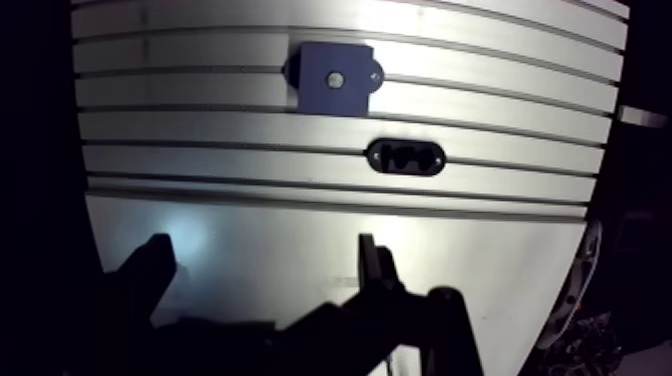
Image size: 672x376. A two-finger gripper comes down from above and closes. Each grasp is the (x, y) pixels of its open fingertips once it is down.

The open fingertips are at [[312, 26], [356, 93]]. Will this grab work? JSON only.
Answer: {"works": false, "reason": "finger_hits_object"}

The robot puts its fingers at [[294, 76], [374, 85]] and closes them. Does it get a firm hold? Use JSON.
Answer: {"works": true}

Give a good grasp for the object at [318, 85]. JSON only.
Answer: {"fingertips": [[294, 73], [375, 79]]}

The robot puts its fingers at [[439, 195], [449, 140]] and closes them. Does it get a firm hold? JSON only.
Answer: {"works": false, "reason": "slips"}

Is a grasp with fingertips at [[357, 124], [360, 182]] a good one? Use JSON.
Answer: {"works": false, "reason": "misses"}

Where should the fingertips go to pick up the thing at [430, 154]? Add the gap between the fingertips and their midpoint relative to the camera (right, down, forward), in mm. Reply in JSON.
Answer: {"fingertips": [[404, 139], [410, 178]], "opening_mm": 54, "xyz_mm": [96, -50, 483]}

